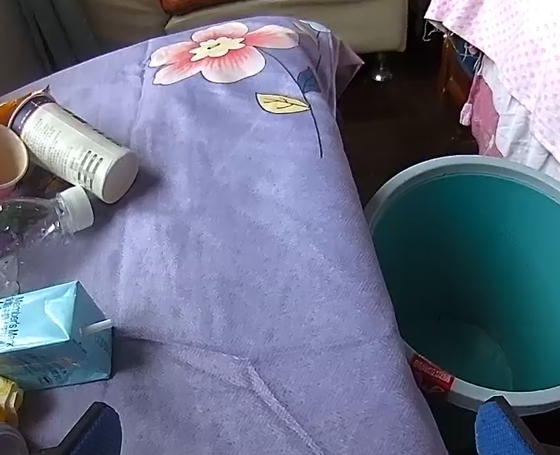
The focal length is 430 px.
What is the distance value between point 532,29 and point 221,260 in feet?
1.558

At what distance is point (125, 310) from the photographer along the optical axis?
24.9 cm

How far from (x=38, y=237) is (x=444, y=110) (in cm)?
113.0

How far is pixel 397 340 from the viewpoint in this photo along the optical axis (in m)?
0.215

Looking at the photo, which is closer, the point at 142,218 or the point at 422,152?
the point at 142,218

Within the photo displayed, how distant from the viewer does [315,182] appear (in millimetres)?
294

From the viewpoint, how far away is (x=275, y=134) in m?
0.333

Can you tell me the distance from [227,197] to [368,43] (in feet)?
3.273

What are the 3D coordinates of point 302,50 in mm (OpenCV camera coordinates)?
(22, -188, 430)

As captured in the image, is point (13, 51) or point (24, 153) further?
point (13, 51)

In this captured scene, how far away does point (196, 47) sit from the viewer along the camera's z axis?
0.457m

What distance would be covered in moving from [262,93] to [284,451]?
29.6 centimetres

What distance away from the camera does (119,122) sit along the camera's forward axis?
387 mm

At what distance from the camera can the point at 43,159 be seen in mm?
297

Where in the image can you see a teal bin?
(502,281)

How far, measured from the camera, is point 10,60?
2.914 feet

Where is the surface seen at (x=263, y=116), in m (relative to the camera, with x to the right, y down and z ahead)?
(-0.014, -0.092, 0.352)

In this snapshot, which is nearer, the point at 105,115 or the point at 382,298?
the point at 382,298
